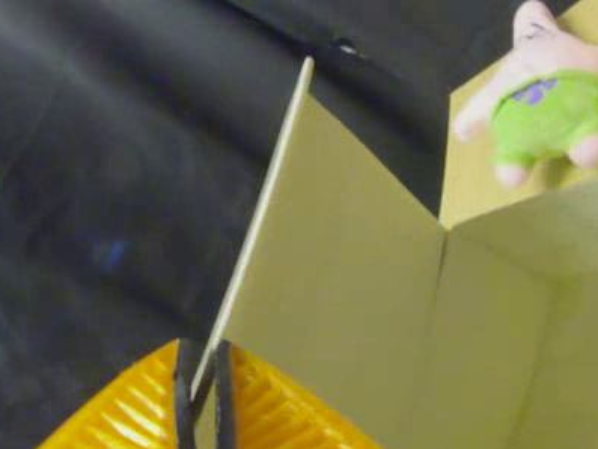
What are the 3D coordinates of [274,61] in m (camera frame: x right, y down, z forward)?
(-0.035, -0.321, 0.808)

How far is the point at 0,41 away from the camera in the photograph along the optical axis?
66.8 cm

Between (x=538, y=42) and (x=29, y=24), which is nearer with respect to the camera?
(x=538, y=42)

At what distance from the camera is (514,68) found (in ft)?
1.510

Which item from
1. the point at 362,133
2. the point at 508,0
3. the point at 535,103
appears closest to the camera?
the point at 535,103

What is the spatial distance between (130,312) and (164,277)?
3.24 inches

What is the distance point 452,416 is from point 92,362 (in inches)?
22.77

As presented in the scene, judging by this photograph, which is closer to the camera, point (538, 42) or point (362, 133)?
point (538, 42)

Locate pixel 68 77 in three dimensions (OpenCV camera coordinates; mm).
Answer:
(-373, -270, 708)

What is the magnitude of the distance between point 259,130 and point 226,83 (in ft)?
0.350

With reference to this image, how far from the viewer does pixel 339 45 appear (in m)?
0.825

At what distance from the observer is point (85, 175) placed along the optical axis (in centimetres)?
70.8

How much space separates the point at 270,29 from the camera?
0.811 m

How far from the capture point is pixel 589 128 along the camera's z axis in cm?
39.7

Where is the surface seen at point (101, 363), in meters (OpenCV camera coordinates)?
(-0.287, 0.255, 0.688)

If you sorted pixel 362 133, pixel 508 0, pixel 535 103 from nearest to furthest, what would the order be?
1. pixel 535 103
2. pixel 508 0
3. pixel 362 133

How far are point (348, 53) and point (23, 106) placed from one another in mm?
575

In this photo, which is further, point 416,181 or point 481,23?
point 416,181

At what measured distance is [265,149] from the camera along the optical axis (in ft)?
2.679

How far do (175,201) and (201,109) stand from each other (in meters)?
0.185

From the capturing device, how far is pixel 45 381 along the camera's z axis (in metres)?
0.654

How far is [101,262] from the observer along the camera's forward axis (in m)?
0.706

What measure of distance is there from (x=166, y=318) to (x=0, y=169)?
14.68 inches
